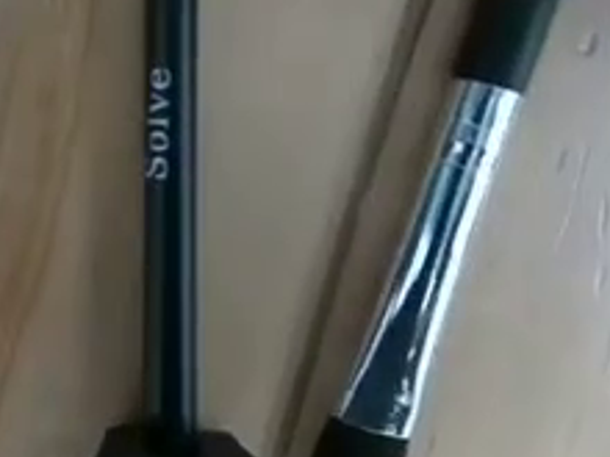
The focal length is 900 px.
Input: Tell me the distance from the viewpoint to the silver-ferruled brush at pixel <456, 153>. Answer in millimeters. No need to be exact.
Output: About 94 mm.
Input: Give me the depth of the thin black brush handle at pixel <164, 167>. Answer in millimeters. No need to be exact.
Output: Its depth is about 85 mm.
Input: Work out how far the spot at pixel <550, 67> is from the camera's viewpoint. Answer in millimeters. No need to be exact.
Output: It's 96 mm away.
Input: i need the depth for the spot at pixel <281, 42>
Answer in millimeters. No need to be exact.
Output: About 86 mm.
